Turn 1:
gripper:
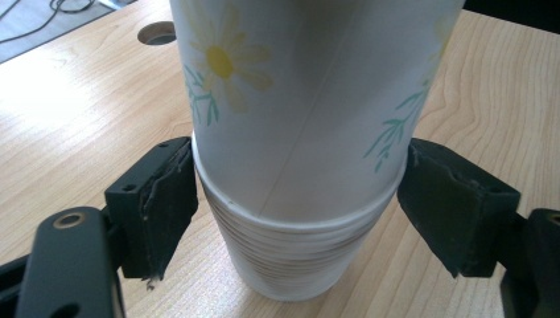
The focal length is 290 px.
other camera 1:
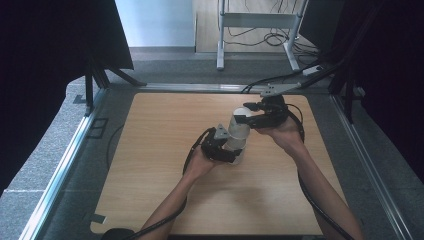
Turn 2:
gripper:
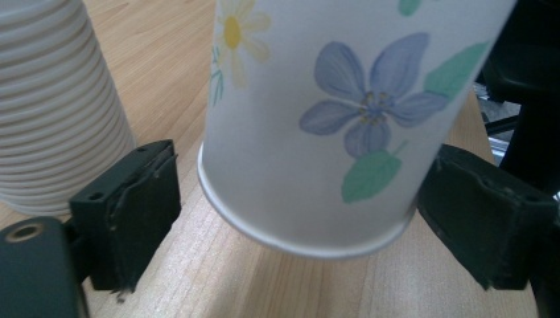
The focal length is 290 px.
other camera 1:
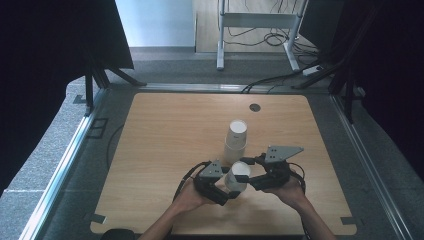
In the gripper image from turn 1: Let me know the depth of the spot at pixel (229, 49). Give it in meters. 0.042 metres
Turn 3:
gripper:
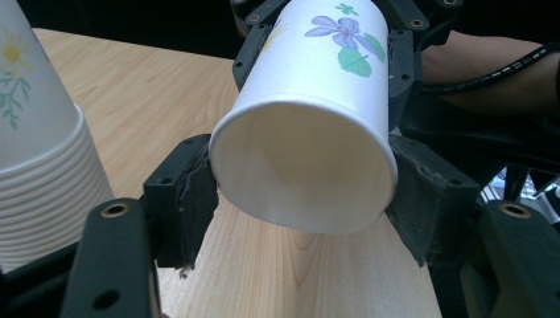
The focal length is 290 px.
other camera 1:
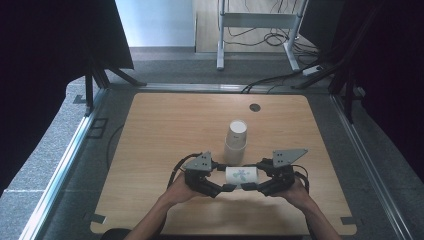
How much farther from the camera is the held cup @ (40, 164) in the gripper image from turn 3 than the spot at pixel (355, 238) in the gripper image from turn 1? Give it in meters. 0.051 metres
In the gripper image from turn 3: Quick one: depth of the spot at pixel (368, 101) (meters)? 0.081 metres
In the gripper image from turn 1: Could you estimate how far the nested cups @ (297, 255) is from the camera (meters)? 0.079 metres
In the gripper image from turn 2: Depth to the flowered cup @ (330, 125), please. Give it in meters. 0.057 metres
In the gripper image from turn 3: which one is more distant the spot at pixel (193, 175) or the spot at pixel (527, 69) The spot at pixel (527, 69)
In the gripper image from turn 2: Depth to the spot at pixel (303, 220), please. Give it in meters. 0.080 metres
